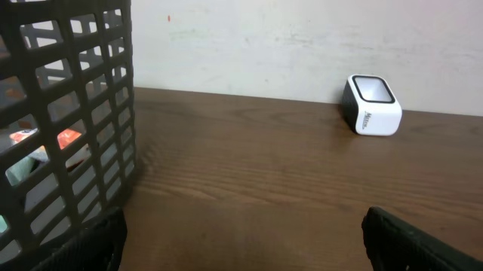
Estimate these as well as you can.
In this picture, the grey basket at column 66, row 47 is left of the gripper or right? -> left
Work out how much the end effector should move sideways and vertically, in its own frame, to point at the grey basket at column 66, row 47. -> left by 113 millimeters / up by 55 millimeters
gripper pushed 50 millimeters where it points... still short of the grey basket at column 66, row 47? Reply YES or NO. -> YES
